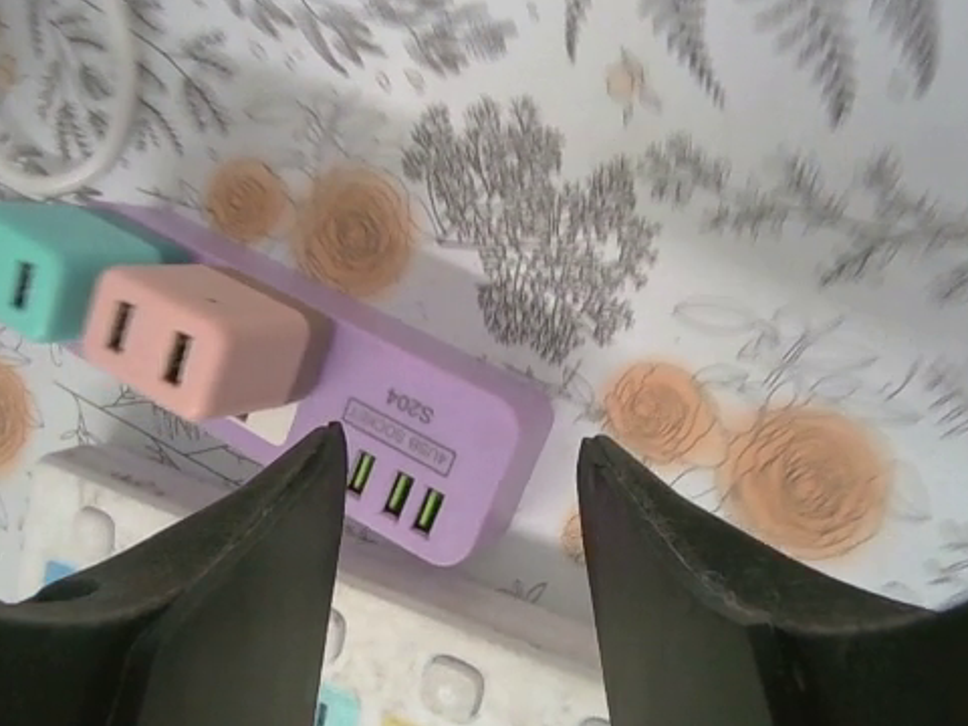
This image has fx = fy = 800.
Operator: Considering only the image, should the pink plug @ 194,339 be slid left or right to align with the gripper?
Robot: Right.
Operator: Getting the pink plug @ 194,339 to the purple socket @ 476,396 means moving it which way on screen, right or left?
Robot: Right.
